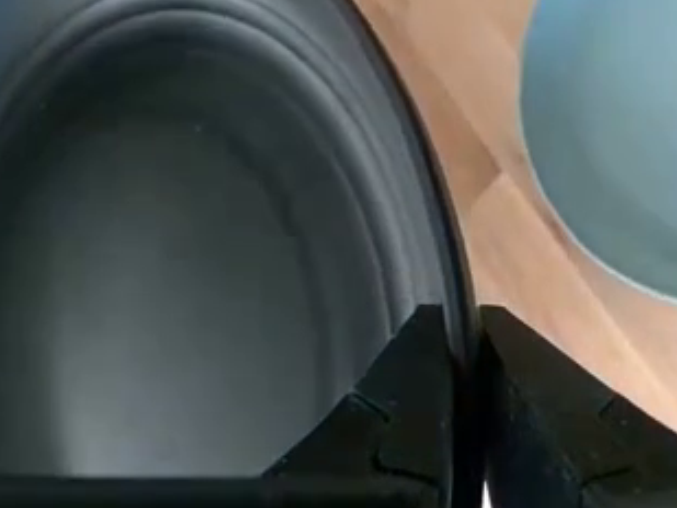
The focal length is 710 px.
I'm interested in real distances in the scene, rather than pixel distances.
Q: distance between pixel (244, 399) and pixel (667, 347)? Tell me briefly.
Roughly 0.220 m in a straight line.

Between pixel (667, 347) and pixel (627, 460), which is further from where the shot was taken? Tell me briefly.
Pixel (667, 347), I'd say.

Check whether pixel (597, 465) lies at a greater depth than pixel (364, 336).
no

Pixel (366, 303) is how far from the camera? Answer in a sentence.
I'd estimate 0.131 m.

